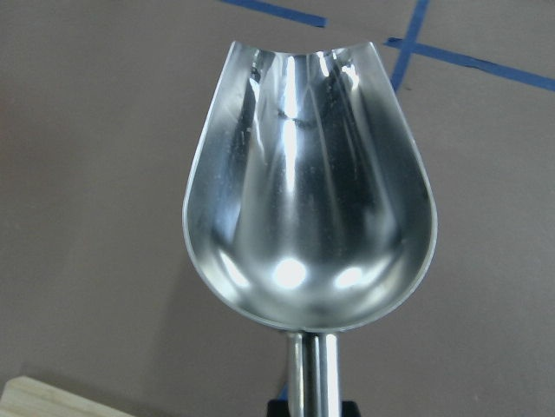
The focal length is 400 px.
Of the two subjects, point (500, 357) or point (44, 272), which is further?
point (44, 272)

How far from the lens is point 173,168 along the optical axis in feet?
1.08

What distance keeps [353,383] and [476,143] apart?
20.3 cm

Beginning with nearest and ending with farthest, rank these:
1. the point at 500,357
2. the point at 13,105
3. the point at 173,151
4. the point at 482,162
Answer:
the point at 500,357
the point at 482,162
the point at 173,151
the point at 13,105

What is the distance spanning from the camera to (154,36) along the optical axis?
0.36 meters

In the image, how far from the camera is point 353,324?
0.416ft

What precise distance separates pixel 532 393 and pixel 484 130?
7.55 inches

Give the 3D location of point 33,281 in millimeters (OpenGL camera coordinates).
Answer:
(-197, -59, -321)

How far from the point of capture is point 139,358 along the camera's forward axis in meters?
0.30

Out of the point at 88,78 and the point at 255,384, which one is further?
the point at 88,78

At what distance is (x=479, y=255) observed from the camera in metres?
0.29

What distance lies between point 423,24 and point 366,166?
0.24m

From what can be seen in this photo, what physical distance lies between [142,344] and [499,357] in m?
0.26

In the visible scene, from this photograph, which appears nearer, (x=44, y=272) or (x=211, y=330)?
(x=211, y=330)

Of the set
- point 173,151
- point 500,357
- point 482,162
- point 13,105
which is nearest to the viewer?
point 500,357

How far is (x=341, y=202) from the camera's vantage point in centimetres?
15.1

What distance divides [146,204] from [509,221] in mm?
281

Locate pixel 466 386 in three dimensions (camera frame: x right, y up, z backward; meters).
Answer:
(0.130, -0.124, -0.276)

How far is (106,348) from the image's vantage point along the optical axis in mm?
305

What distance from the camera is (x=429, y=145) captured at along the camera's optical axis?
0.31 meters

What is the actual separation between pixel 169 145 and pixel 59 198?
0.333 feet

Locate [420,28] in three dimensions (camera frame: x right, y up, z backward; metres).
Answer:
(0.119, 0.150, -0.337)

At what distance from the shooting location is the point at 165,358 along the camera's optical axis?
0.983 ft
